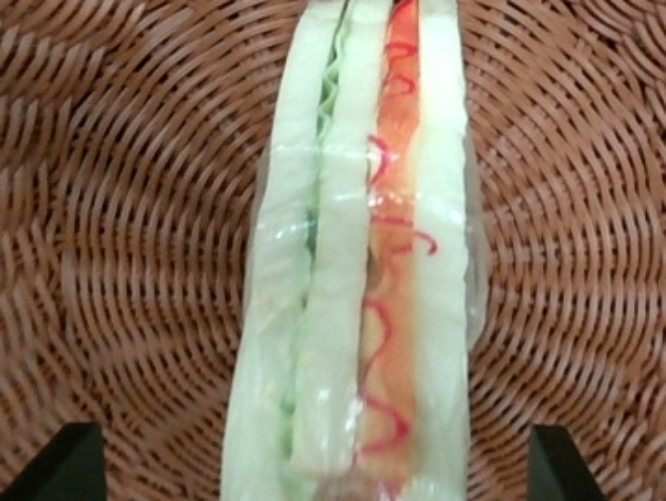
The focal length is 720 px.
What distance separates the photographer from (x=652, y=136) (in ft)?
0.769

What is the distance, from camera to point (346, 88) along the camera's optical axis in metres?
0.191

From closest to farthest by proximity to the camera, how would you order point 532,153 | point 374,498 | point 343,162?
point 374,498 < point 343,162 < point 532,153

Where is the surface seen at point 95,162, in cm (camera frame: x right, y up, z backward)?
(-8.1, 3.0, -25.1)

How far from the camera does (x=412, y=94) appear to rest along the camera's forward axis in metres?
0.187

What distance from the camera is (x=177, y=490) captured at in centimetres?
27.7

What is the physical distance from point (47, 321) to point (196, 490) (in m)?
0.083

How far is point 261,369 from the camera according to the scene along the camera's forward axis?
0.502 feet

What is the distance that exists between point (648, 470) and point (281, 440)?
161mm

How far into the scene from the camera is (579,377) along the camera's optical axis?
0.257 metres

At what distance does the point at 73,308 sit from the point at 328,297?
0.138 m

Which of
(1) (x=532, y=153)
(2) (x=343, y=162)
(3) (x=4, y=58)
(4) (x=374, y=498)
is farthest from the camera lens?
(1) (x=532, y=153)

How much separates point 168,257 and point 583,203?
144mm

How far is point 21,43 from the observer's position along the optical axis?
0.216m

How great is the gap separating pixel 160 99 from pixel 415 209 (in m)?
0.112

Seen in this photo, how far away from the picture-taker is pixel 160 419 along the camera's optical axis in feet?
0.889

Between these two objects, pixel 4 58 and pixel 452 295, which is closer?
pixel 452 295

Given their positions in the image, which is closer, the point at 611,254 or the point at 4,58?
the point at 4,58

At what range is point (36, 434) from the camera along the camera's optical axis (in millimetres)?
254

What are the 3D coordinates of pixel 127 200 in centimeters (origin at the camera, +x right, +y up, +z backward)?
(-7.0, 1.8, -25.2)

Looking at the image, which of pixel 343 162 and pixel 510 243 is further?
pixel 510 243

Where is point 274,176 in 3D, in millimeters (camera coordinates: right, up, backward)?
(-14, 19, -181)

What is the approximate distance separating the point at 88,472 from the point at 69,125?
0.449 ft
